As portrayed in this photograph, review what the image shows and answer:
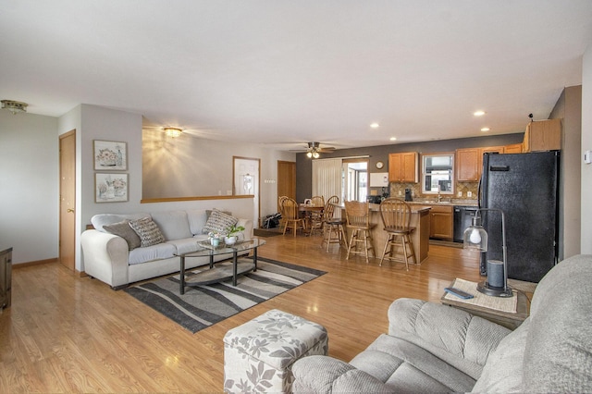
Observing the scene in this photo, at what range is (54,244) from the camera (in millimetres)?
4910

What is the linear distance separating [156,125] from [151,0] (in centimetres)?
409

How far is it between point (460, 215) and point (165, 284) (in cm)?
598

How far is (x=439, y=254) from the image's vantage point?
5527 mm

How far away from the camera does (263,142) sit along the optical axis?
7656mm

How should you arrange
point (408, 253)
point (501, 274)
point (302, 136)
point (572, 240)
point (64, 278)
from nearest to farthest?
point (501, 274)
point (572, 240)
point (64, 278)
point (408, 253)
point (302, 136)

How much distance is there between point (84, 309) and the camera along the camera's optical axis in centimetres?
304

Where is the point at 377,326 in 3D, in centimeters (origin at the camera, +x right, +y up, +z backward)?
(75, -120, -270)

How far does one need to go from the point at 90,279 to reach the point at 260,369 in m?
3.55

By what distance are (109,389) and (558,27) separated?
395cm

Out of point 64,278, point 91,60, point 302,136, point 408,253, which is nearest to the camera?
point 91,60

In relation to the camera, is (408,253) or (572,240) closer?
(572,240)

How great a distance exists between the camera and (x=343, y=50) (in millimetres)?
2461

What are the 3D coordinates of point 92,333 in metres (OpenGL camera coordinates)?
(-1.77, -1.19, -2.55)

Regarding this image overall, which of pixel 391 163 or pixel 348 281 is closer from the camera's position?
pixel 348 281

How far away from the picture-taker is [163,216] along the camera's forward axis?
15.1ft

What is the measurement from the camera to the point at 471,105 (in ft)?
13.5

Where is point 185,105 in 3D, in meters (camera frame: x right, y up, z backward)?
(-1.57, 1.29, -4.14)

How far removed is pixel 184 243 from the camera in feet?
13.9

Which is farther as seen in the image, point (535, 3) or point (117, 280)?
point (117, 280)

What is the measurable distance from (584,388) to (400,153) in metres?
7.44

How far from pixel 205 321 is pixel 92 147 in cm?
309

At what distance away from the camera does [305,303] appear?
3.21 meters
